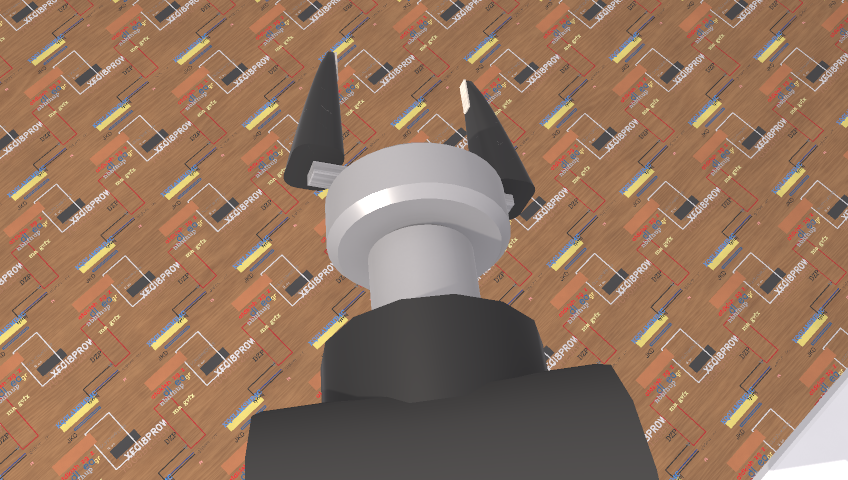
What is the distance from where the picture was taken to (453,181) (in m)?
0.351

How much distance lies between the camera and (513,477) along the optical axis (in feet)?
0.866

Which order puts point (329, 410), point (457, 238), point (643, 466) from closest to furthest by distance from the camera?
point (643, 466)
point (329, 410)
point (457, 238)

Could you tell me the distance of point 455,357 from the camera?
301 mm

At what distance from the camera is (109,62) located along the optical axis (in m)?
1.525

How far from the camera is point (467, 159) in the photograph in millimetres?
362

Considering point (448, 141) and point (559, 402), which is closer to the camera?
point (559, 402)

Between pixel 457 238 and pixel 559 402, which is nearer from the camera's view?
pixel 559 402

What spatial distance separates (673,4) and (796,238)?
0.427 meters

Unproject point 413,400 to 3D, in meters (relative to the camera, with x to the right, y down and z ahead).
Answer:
(-0.003, 0.048, 0.293)

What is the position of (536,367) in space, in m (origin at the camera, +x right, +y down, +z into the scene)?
(0.037, 0.042, 0.318)

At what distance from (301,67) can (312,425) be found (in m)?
1.289

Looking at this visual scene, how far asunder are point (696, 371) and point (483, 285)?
32.2 cm

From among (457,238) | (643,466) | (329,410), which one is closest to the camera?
(643,466)

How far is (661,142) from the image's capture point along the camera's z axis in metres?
1.480

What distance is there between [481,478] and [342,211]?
0.128 metres

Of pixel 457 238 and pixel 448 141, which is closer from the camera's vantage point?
pixel 457 238

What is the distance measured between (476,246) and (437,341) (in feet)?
0.256

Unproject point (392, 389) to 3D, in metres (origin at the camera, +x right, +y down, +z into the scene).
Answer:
(-0.010, 0.046, 0.298)

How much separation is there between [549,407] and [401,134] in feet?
4.012

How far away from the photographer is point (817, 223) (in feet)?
4.709

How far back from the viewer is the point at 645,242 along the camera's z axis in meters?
1.424

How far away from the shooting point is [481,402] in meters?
0.288
